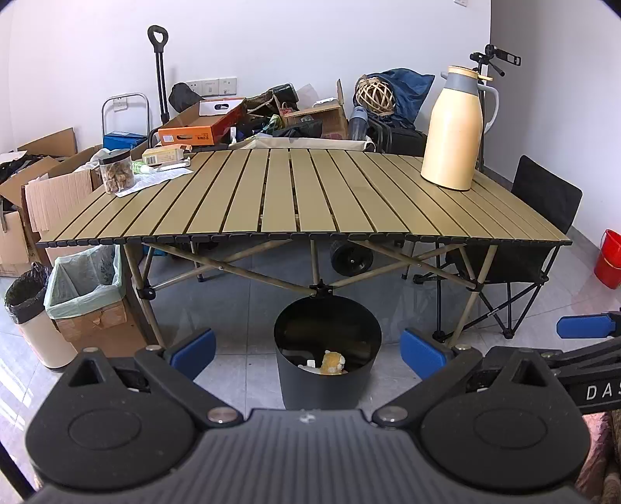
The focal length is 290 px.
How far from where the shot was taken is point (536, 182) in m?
0.745

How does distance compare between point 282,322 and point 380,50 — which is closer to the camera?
point 282,322

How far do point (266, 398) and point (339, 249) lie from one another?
604mm

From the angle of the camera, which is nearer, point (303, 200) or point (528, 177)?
point (303, 200)

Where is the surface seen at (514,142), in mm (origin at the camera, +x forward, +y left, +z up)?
(2058, -1916, 1081)

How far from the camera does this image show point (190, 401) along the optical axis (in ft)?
0.204

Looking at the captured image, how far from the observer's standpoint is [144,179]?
648 mm

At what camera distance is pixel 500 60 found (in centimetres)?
180.9

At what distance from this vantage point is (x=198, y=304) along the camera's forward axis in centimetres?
99.3

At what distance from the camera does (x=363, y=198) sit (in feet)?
1.845

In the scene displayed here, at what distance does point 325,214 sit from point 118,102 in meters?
1.427

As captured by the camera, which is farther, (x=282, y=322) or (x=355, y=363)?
(x=355, y=363)

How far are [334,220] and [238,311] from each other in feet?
2.053

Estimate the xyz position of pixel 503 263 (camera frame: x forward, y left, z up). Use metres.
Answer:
(0.792, -0.634, -0.017)

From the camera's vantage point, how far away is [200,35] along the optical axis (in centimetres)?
102.4

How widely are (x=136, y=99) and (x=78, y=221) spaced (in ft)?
3.586

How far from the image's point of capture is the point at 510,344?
84.7cm
